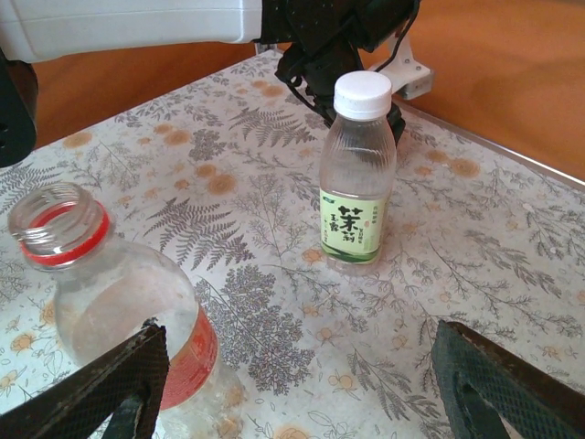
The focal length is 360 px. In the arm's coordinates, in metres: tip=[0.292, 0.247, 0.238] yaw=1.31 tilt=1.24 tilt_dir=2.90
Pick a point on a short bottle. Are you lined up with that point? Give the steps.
Short bottle: at (109, 292)
Where the gripper would land if lowered vertically: below the image
Gap right in the image ≈ -0.078 m
Gap up in the image ≈ 0.035 m
Image right, in the arm's axes = (cos(yaw), sin(yaw)) = (cos(1.31), sin(1.31)) = (0.258, 0.966)
Image up, in the arm's axes = (-sin(yaw), cos(yaw)) = (-0.966, 0.258)
Move = gap right * image right + gap up * image up = -0.078 * (0.258, 0.966) + 0.035 * (-0.966, 0.258) = (-0.054, -0.066) m
Goal = tip + move = (0.292, 0.247) + (-0.054, -0.066) = (0.238, 0.181) m
Length of the move = sqrt((-0.054)^2 + (-0.066)^2) = 0.085 m
Lined up (within 0.02 m)? 0.085 >= 0.02, so no
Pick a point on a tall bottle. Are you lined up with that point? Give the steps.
Tall bottle: at (357, 173)
Where the gripper would land if lowered vertically: below the image
Gap right in the image ≈ 0.042 m
Gap up in the image ≈ 0.176 m
Image right, in the arm's axes = (cos(yaw), sin(yaw)) = (cos(1.31), sin(1.31)) = (0.258, 0.966)
Image up, in the arm's axes = (-sin(yaw), cos(yaw)) = (-0.966, 0.258)
Move = gap right * image right + gap up * image up = 0.042 * (0.258, 0.966) + 0.176 * (-0.966, 0.258) = (-0.159, 0.086) m
Goal = tip + move = (0.292, 0.247) + (-0.159, 0.086) = (0.133, 0.333) m
Length of the move = sqrt((-0.159)^2 + 0.086^2) = 0.181 m
Lined up (within 0.02 m)? 0.181 >= 0.02, so no
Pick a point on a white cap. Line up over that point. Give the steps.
White cap: at (362, 94)
Where the gripper would land if lowered vertically: below the image
Gap right in the image ≈ 0.042 m
Gap up in the image ≈ 0.183 m
Image right, in the arm's axes = (cos(yaw), sin(yaw)) = (cos(1.31), sin(1.31)) = (0.258, 0.966)
Image up, in the arm's axes = (-sin(yaw), cos(yaw)) = (-0.966, 0.258)
Move = gap right * image right + gap up * image up = 0.042 * (0.258, 0.966) + 0.183 * (-0.966, 0.258) = (-0.166, 0.088) m
Goal = tip + move = (0.292, 0.247) + (-0.166, 0.088) = (0.126, 0.335) m
Length of the move = sqrt((-0.166)^2 + 0.088^2) = 0.188 m
Lined up before moving (within 0.02 m)? 0.188 >= 0.02, so no
